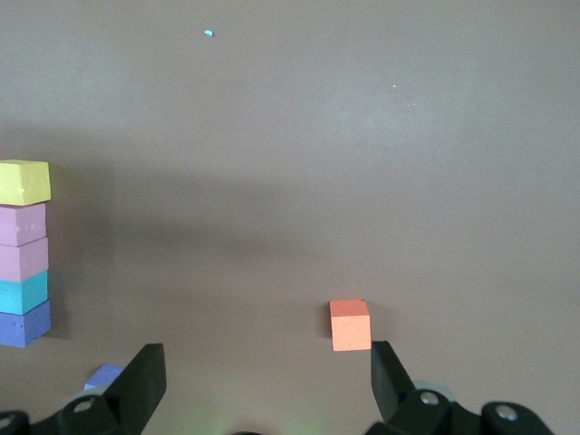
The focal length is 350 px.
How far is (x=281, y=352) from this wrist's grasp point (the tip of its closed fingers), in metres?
0.500

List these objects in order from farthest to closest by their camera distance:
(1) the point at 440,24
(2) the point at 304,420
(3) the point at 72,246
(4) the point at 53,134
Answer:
(2) the point at 304,420 > (3) the point at 72,246 > (4) the point at 53,134 > (1) the point at 440,24

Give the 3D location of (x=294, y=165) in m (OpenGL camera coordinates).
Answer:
(0.004, 0.085, -0.556)

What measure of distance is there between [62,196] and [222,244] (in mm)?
284

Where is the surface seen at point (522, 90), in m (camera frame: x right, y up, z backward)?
(0.340, 0.190, -0.513)

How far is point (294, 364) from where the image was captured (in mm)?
633

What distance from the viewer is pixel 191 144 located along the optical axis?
55.8 cm

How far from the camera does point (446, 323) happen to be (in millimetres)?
599

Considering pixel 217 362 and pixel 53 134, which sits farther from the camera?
pixel 217 362

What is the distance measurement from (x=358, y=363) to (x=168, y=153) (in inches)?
19.21

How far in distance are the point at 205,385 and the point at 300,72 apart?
1.888 ft

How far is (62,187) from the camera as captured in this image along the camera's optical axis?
0.585m

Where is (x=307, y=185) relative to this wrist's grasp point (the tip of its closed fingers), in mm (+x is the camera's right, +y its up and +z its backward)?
(35, 113, -398)

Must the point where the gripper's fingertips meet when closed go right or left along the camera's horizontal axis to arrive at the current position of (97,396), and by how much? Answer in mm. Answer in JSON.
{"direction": "left", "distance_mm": 51}

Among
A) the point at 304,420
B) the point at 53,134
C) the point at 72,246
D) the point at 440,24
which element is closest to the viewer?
the point at 440,24

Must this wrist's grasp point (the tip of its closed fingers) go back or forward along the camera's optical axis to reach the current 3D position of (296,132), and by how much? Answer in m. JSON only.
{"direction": "forward", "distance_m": 0.381}

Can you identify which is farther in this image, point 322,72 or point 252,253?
point 252,253

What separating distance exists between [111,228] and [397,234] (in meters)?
0.480

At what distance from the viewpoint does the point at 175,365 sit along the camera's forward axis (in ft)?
2.122

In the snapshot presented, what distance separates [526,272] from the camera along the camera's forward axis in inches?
22.51

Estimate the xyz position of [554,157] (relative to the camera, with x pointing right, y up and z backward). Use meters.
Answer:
(0.400, 0.094, -0.530)

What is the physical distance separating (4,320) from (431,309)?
72.0 centimetres

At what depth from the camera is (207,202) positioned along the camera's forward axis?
0.577 metres

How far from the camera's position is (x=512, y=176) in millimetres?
540

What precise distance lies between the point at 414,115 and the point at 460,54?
105mm

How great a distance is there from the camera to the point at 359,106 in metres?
0.531

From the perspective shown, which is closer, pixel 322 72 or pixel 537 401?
pixel 322 72
